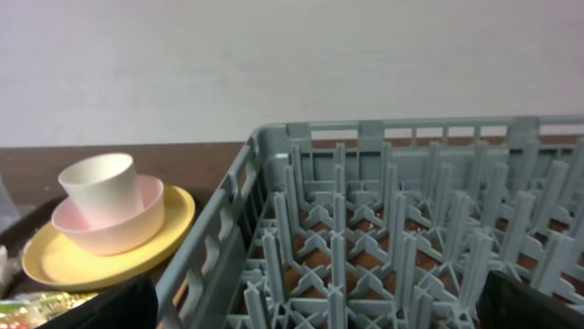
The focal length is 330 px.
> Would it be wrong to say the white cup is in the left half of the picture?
no
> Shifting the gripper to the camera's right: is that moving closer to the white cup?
no
